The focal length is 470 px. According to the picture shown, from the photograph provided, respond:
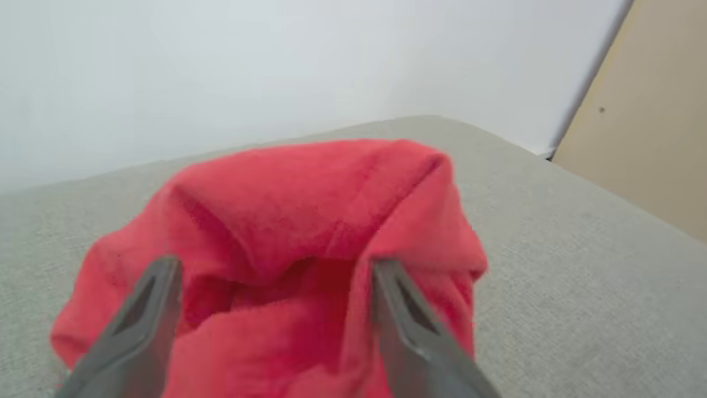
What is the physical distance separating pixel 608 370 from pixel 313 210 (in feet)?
0.884

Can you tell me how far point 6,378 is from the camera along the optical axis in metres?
0.164

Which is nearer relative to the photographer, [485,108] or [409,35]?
[409,35]

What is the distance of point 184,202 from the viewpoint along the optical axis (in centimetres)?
14.8

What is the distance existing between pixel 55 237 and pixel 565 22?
3.508 ft

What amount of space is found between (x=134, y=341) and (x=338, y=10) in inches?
25.04

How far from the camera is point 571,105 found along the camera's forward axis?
127.7 centimetres

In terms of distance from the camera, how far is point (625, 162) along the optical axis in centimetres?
118.7

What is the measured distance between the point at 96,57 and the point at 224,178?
40.7cm

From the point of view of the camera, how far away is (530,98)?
1.118m

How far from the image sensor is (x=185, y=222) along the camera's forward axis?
145mm

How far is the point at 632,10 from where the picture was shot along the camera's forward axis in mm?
1139

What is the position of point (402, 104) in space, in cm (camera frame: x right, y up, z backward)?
(7.7, 15.7, -82.9)

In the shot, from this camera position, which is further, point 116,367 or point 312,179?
point 312,179

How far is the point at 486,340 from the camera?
29.6cm

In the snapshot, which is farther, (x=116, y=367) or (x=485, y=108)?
(x=485, y=108)

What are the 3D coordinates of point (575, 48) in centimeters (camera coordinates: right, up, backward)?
(47.1, 32.2, -114.5)

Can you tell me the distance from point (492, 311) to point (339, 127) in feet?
1.574

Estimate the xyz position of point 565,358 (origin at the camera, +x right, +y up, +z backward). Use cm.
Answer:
(13.3, -10.1, -30.9)

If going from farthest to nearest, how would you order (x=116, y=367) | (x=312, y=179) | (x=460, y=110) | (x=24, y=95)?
(x=460, y=110) > (x=24, y=95) > (x=312, y=179) > (x=116, y=367)

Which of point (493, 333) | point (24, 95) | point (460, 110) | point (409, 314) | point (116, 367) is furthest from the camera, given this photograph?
point (460, 110)

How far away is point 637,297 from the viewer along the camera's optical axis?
40.6 cm

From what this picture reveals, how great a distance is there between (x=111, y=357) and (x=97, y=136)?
0.494m
